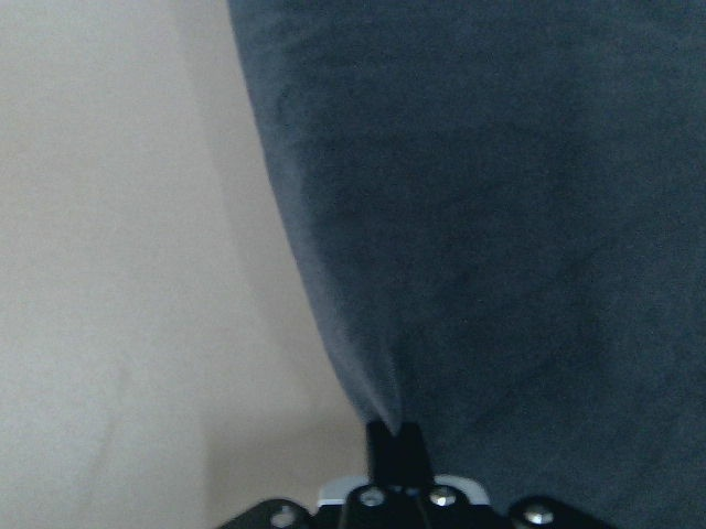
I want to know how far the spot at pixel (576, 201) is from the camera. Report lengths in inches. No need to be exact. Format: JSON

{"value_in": 8}

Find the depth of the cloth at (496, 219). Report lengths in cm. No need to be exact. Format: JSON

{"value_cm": 19}

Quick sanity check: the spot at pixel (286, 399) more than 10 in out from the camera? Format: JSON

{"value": false}

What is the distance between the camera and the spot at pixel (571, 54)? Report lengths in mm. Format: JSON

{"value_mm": 211}

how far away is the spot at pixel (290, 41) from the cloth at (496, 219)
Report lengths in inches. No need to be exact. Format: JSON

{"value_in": 4}

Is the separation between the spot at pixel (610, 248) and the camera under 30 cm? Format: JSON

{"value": true}

